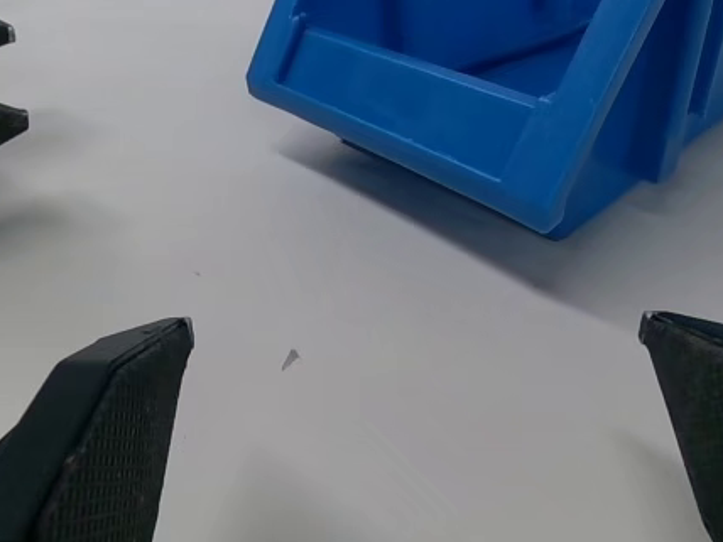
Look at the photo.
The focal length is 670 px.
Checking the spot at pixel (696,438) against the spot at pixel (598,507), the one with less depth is the spot at pixel (696,438).
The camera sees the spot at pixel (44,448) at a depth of 2.5 in.
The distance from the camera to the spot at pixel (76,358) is 3.1 in.
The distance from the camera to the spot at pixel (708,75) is 7.0 in.
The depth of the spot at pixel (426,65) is 7.1 in.
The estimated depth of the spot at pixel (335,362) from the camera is 6.2 in.
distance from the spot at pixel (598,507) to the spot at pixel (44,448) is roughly 3.8 in
